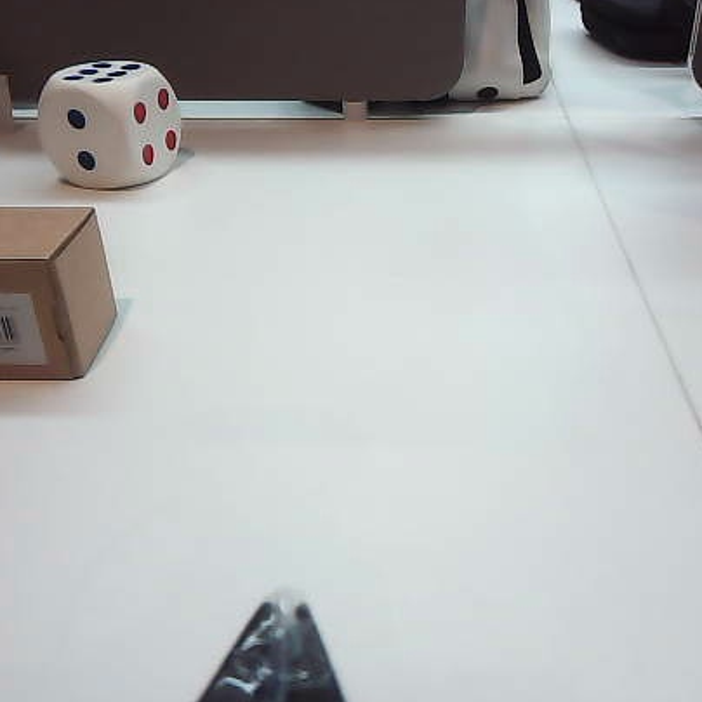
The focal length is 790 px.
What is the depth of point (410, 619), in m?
0.27
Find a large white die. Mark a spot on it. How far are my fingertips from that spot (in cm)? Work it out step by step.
Where the fingertips would meet: at (283, 606), depth ≈ 9.6 cm
Large white die: at (110, 113), depth ≈ 58.4 cm
Forward = object depth - fingertip depth = 58.4 - 9.6 = 48.8 cm
Right of the fingertips ≈ -17.3 cm
Down from the fingertips ≈ -17.3 cm
Total distance = √(forward² + right² + down²) = √(48.8² + (-17.3)² + (-17.3)²) = 54.6 cm
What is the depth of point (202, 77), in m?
0.74
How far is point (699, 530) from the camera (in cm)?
30.0
